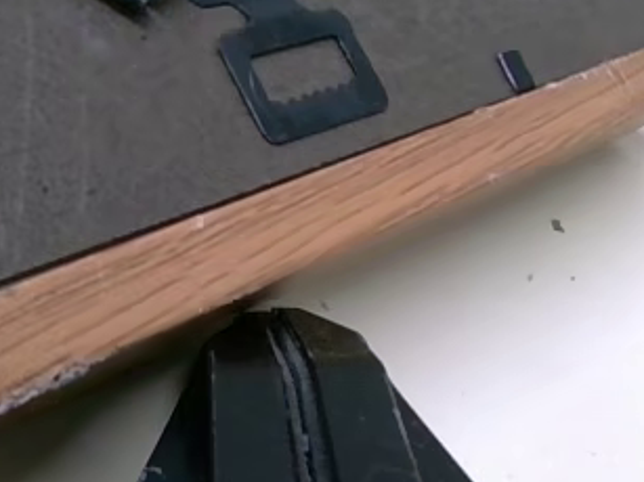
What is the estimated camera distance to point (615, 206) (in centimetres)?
15.4

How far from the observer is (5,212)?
75 mm

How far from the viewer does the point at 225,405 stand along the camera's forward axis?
72 millimetres

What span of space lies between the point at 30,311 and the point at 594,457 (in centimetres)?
8.0

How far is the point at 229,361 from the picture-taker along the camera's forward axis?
0.259 feet

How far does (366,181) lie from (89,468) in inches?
1.78

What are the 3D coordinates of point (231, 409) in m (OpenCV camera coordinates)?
(-0.008, 0.015, 0.072)

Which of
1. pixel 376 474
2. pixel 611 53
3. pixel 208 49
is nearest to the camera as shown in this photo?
pixel 376 474

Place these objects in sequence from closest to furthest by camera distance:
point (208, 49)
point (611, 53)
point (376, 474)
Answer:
1. point (376, 474)
2. point (208, 49)
3. point (611, 53)

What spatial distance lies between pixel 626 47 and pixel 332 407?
0.297 ft

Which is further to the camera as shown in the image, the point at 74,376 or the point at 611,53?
the point at 611,53

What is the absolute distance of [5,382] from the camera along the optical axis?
68mm

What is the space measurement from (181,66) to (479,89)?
44mm

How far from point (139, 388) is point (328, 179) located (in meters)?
0.032

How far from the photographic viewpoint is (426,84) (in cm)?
11.2

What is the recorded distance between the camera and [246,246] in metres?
0.086

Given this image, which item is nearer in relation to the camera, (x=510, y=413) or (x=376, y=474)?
(x=376, y=474)

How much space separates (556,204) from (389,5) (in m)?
0.053

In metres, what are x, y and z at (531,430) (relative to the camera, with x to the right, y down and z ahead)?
(0.028, 0.026, 0.116)

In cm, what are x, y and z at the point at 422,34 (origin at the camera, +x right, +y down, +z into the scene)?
(1.3, -2.8, 11.5)

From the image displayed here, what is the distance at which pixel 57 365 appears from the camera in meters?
0.071

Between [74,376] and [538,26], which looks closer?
[74,376]

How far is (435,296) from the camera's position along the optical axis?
125 mm
